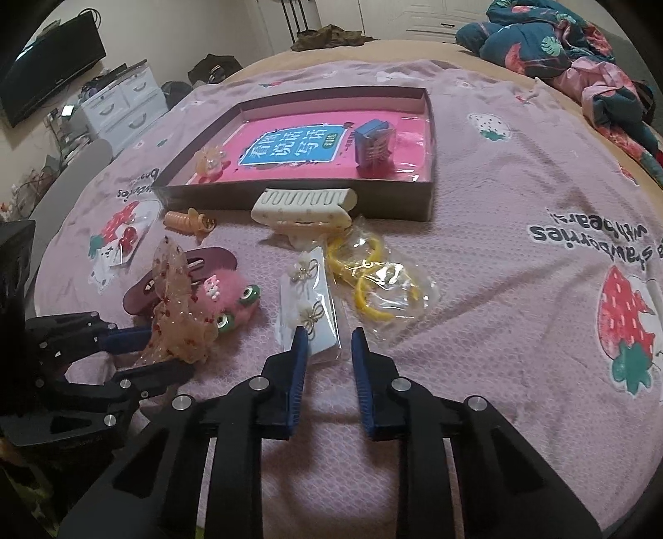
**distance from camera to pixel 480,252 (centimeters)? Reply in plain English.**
The image puts pixel 480,252 at a depth of 15.3cm.

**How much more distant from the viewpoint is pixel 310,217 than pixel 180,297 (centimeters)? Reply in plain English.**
Pixel 310,217 is farther from the camera than pixel 180,297 by 3.9cm.

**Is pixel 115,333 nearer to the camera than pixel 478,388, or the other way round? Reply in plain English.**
Depth-wise, of pixel 478,388 and pixel 115,333, the nearer is pixel 478,388.

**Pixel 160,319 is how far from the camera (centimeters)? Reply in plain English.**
Along the camera's viewing axis, pixel 160,319 is 12.7cm out.

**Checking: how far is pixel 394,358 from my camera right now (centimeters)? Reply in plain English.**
From the viewpoint of this photo, pixel 394,358 is 12.6cm away.

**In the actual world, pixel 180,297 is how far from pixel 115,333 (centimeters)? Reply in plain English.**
The vector from pixel 180,297 to pixel 115,333 has a length of 6.8cm.

